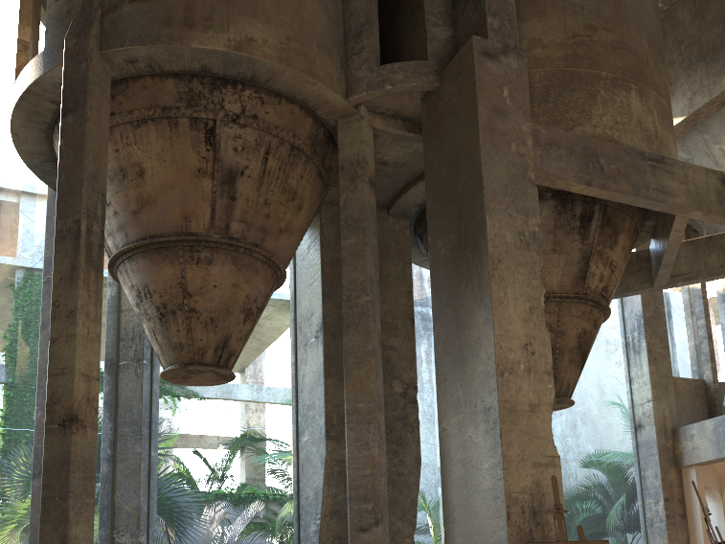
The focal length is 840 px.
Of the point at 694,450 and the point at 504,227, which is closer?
the point at 504,227

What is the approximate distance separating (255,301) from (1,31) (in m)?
21.3

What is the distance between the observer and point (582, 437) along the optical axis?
5748 cm

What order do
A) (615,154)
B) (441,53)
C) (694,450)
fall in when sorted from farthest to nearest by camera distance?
(694,450)
(615,154)
(441,53)

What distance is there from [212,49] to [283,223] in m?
1.94

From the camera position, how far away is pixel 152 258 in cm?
907

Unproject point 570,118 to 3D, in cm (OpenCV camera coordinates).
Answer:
(250, -181, 1051)

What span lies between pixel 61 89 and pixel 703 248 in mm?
9119

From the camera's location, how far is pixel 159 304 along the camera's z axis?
29.9 feet

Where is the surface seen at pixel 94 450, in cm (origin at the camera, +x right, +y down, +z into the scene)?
(-234, 154, 723)

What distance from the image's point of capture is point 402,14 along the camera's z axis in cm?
1223

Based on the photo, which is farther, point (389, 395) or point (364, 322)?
point (389, 395)

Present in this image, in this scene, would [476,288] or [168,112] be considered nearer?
[476,288]

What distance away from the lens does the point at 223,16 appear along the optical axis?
344 inches

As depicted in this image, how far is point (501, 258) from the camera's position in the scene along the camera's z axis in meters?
7.87

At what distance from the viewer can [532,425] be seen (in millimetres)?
7342

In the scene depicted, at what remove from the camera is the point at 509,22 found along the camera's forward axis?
8.98m

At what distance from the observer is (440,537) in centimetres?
4433

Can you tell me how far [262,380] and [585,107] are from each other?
45.2m

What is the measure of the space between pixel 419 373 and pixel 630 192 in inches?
1581

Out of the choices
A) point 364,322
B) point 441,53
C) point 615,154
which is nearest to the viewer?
point 364,322

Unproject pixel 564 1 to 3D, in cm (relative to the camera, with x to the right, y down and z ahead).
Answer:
(252, -331, 1114)

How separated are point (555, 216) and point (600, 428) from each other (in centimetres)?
5029
